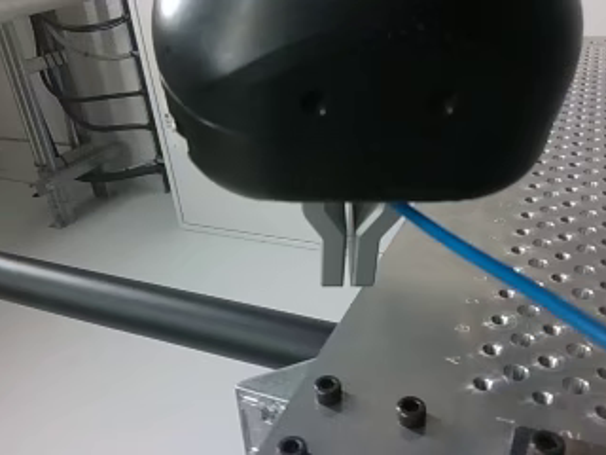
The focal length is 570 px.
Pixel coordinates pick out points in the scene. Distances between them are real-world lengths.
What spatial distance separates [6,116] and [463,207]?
2.31 metres

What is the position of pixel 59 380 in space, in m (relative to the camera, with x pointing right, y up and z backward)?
(-0.526, -0.330, -1.239)

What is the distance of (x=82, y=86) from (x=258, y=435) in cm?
189.8

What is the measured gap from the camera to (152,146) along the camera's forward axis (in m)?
1.98

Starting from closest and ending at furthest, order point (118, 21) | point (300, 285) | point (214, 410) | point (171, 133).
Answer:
point (214, 410), point (300, 285), point (171, 133), point (118, 21)

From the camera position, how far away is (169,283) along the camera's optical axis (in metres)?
1.53

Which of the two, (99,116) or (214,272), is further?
(99,116)

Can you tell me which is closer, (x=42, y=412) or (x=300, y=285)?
(x=42, y=412)

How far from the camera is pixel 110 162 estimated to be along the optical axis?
2.04 metres

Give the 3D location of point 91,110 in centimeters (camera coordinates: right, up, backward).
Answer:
(-71.0, 39.1, -195.5)

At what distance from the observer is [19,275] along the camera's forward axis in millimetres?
355

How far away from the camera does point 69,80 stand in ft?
6.12

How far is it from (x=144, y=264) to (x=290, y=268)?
42.3 cm

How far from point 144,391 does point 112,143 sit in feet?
3.62

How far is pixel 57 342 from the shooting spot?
4.451 feet

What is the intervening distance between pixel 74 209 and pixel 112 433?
110.1 centimetres

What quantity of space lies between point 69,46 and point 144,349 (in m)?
1.06

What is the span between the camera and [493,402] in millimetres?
197

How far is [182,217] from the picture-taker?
70.41 inches

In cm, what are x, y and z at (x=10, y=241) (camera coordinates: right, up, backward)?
(-93.0, -4.6, -183.8)

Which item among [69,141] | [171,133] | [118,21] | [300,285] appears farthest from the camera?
[69,141]

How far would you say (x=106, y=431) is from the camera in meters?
1.10

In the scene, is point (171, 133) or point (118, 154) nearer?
point (171, 133)
